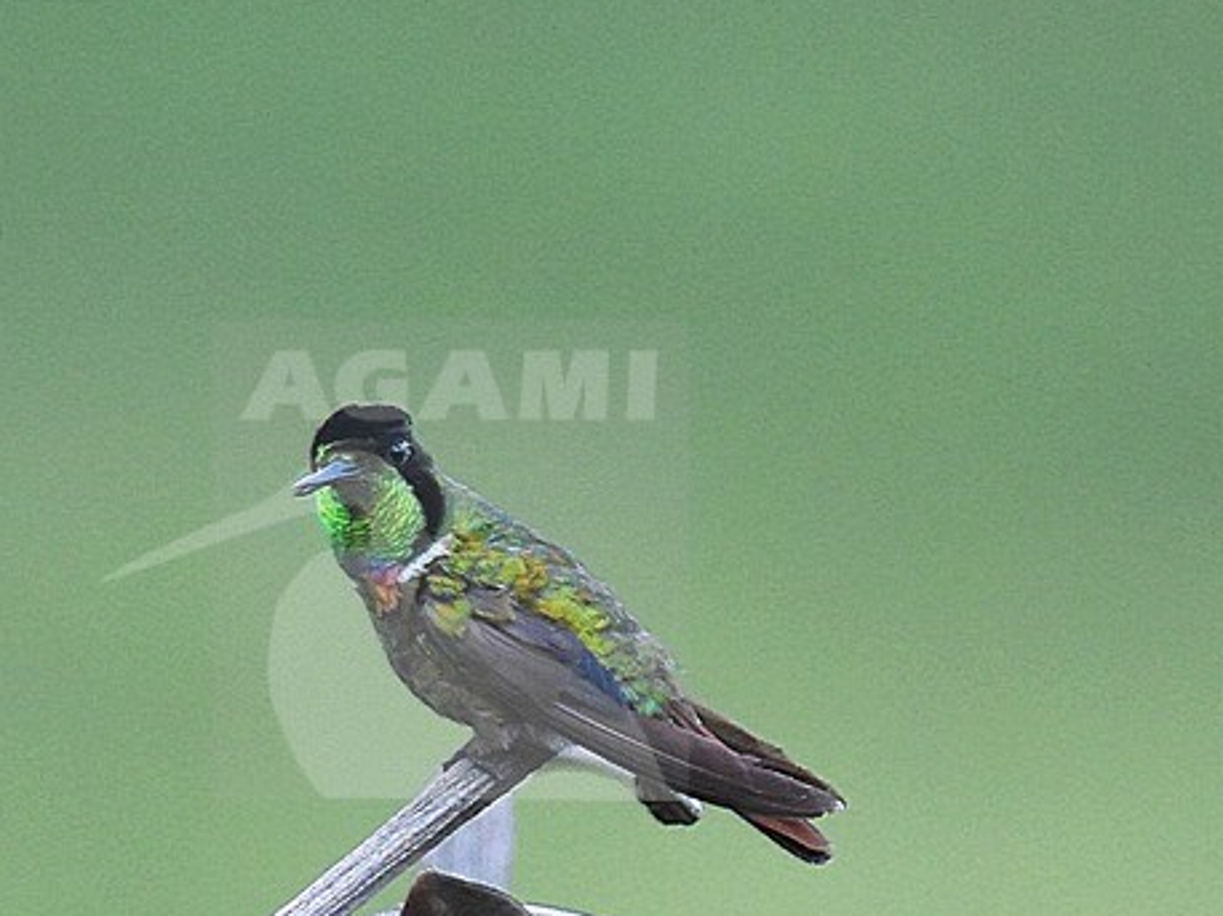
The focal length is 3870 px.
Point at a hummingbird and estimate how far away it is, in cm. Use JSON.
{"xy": [535, 636], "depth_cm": 52.3}
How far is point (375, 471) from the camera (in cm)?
52.0
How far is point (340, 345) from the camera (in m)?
0.556
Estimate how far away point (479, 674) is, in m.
0.521
